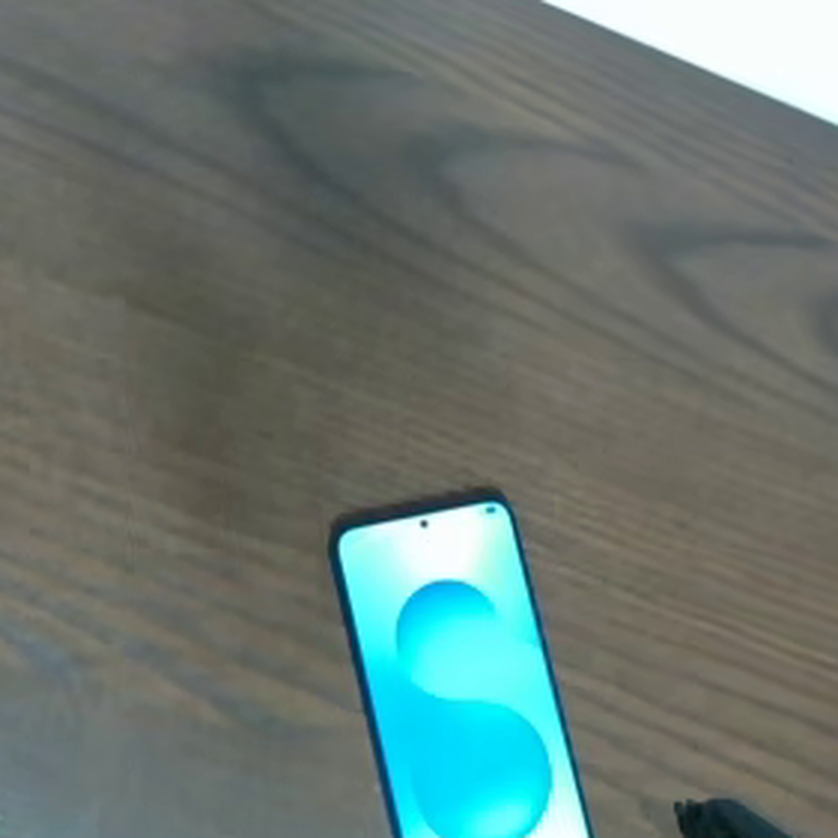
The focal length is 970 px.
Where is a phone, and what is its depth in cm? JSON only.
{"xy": [478, 767], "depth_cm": 36.1}
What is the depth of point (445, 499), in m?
0.387
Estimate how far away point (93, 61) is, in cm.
38.9
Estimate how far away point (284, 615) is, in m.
0.364
